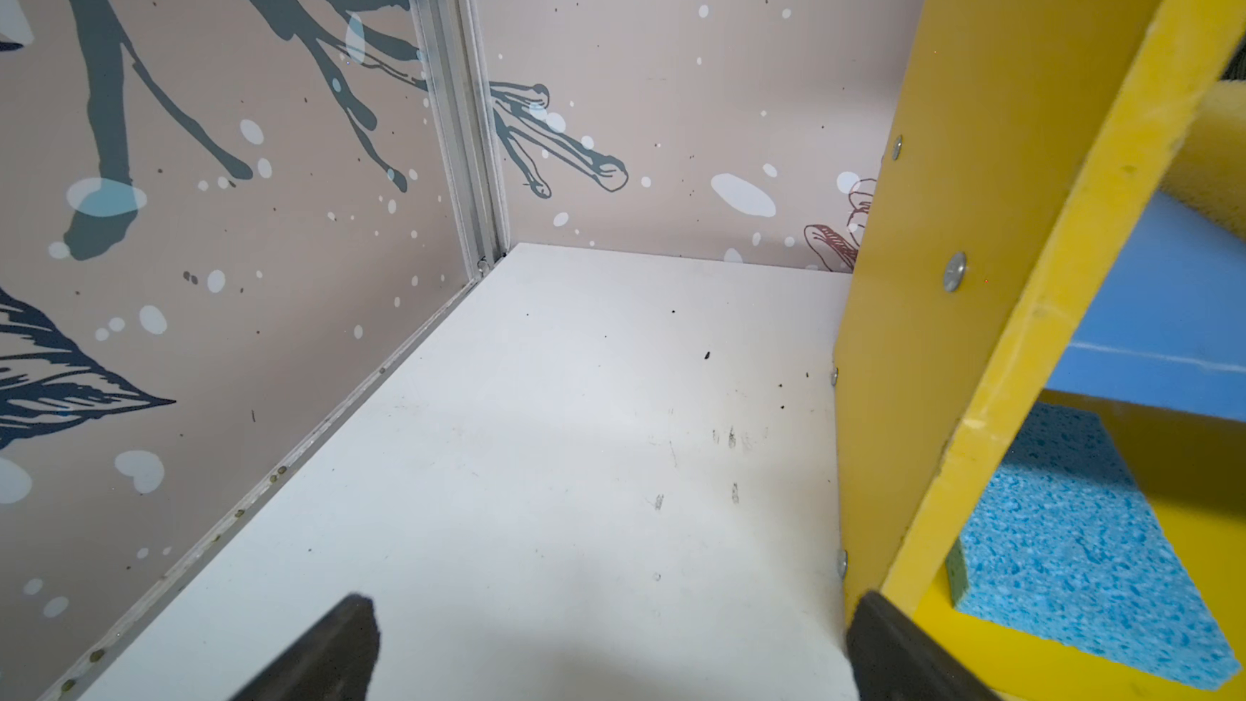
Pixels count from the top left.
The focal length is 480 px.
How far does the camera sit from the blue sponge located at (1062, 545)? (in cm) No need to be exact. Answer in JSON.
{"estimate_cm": 19}
